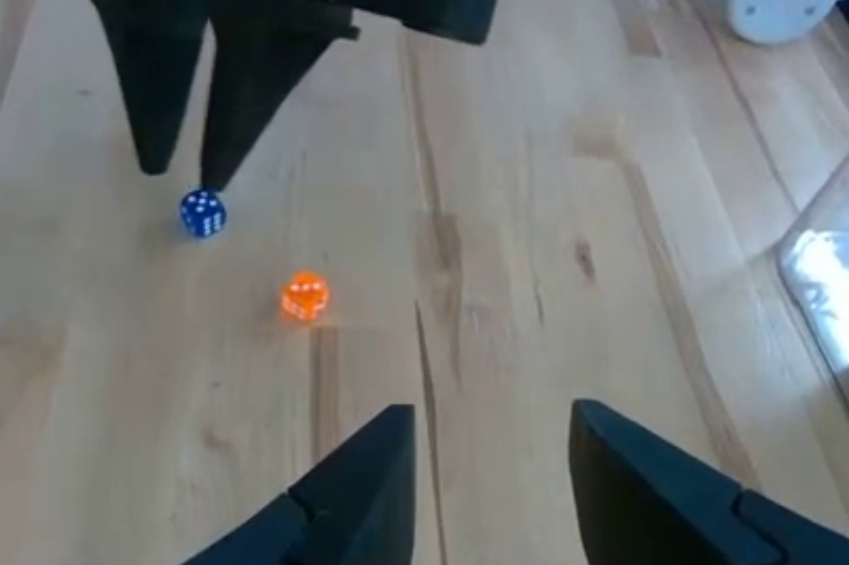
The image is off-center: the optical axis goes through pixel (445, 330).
Query: What is the vector from the point where the gripper's fingertips close together to the orange die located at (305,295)? Camera axes: x right, y down, z forward. Unit: cm.
Result: -6.1, -3.1, 15.6
